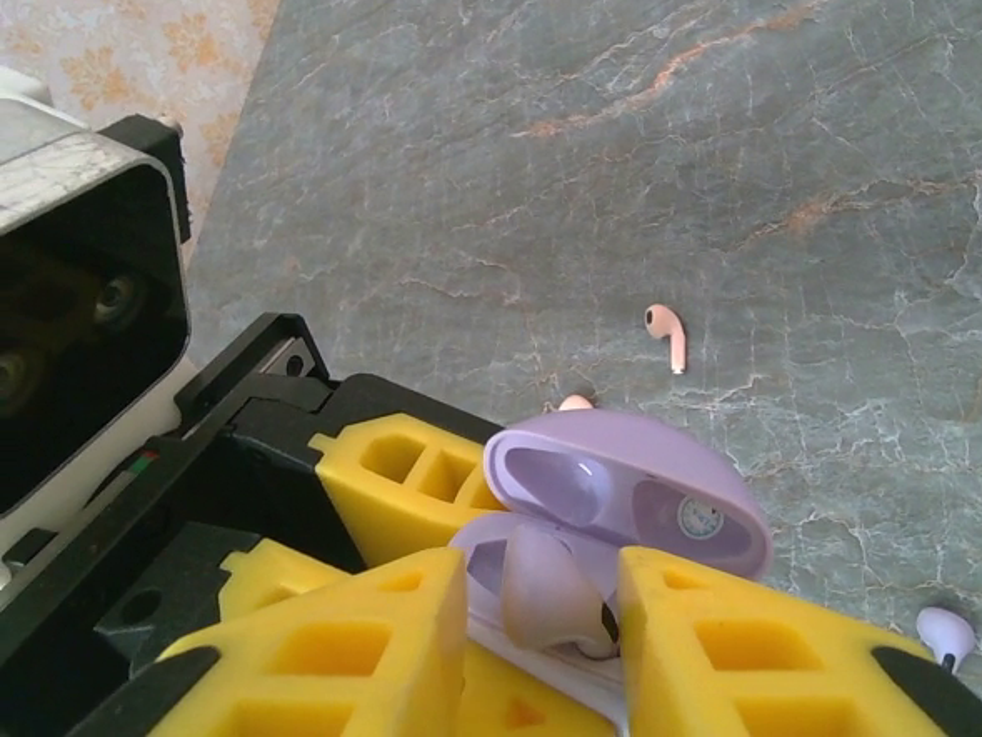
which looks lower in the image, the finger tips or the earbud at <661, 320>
the finger tips

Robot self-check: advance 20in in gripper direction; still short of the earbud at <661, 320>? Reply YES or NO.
NO

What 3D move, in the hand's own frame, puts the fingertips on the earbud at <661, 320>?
right 54mm, then down 52mm, then forward 198mm

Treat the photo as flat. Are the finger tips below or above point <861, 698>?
above

